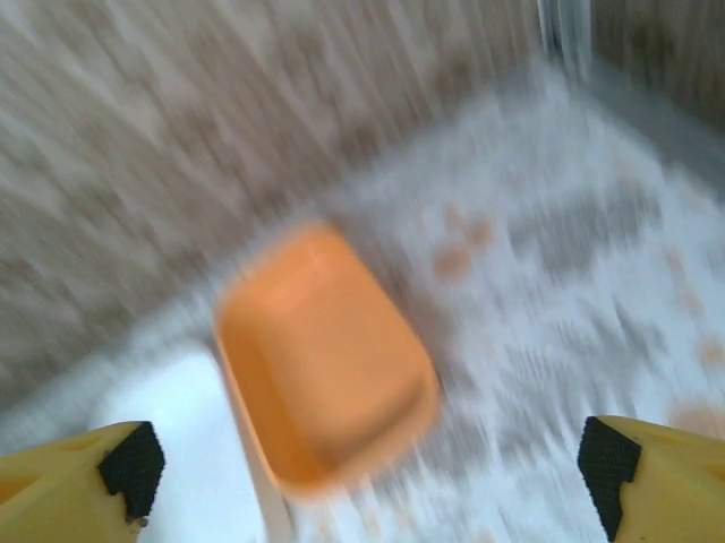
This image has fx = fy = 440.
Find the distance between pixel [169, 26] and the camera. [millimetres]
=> 397 millimetres
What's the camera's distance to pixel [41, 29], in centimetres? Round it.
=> 37 centimetres
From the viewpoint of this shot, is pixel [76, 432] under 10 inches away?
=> nope
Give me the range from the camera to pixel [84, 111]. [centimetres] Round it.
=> 42 centimetres
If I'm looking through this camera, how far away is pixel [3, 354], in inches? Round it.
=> 24 inches
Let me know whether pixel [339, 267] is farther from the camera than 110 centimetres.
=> nope
